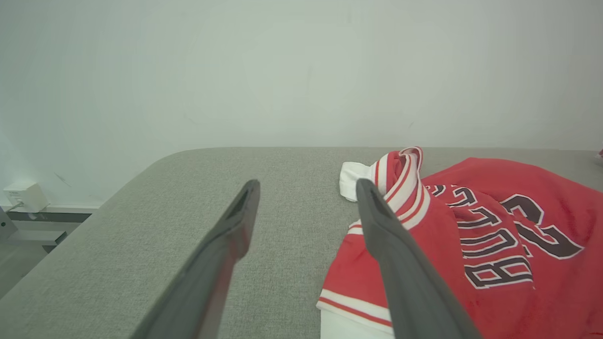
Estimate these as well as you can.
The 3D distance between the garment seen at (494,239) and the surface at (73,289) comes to 41.1 cm.
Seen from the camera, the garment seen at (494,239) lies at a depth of 22.9 cm.
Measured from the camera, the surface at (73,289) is 22.6 cm away.
